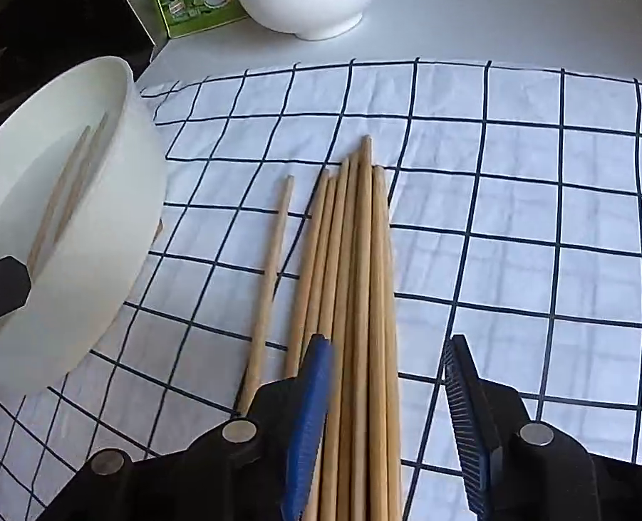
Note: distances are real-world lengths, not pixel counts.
distance point (258, 285) and point (323, 62)
No need to be exact. ~7 inches
distance point (397, 297) and point (233, 433)
No need to be exact. ~6 inches
distance point (233, 65) and point (161, 274)
No need to be exact. ~9 inches
For this image, determine the depth of point (161, 274). No need to be exact. ~11 inches
